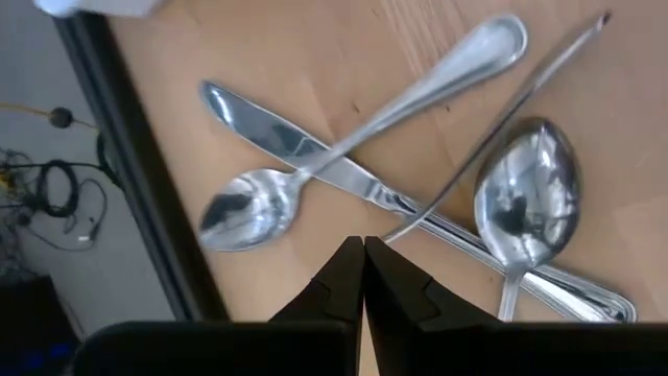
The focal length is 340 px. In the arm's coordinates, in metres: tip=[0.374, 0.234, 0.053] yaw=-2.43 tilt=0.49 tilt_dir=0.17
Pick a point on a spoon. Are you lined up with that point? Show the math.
Spoon: pixel (354, 141)
Where the gripper would land: (408, 218)
Offset right in the image ≈ -0.026 m
Offset up in the image ≈ 0.037 m
Image right, in the arm's axes = (cos(yaw), sin(yaw)) = (cos(-2.43), sin(-2.43)) = (-0.757, -0.653)
Image up, in the arm's axes = (-sin(yaw), cos(yaw)) = (0.653, -0.757)
Move = offset right × image right + offset up × image up = -0.026 × (-0.757, -0.653) + 0.037 × (0.653, -0.757) = (0.044, -0.011) m
Goal = tip + move = (0.374, 0.234) + (0.044, -0.011) = (0.418, 0.223) m
Distance to move = √(0.044² + (-0.011)²) = 0.045 m
Lined up (within 0.02 m)? 0.045 ≥ 0.02, so no
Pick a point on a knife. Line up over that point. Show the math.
Knife: pixel (302, 151)
Where the gripper would land: (408, 218)
Offset right in the image ≈ -0.056 m
Offset up in the image ≈ 0.032 m
Image right, in the arm's axes = (cos(yaw), sin(yaw)) = (cos(-2.43), sin(-2.43)) = (-0.757, -0.653)
Image up, in the arm's axes = (-sin(yaw), cos(yaw)) = (0.653, -0.757)
Move = offset right × image right + offset up × image up = -0.056 × (-0.757, -0.653) + 0.032 × (0.653, -0.757) = (0.063, 0.012) m
Goal = tip + move = (0.374, 0.234) + (0.063, 0.012) = (0.437, 0.246) m
Distance to move = √(0.063² + 0.012²) = 0.064 m
Lined up before the move (within 0.02 m)? 0.064 ≥ 0.02, so no
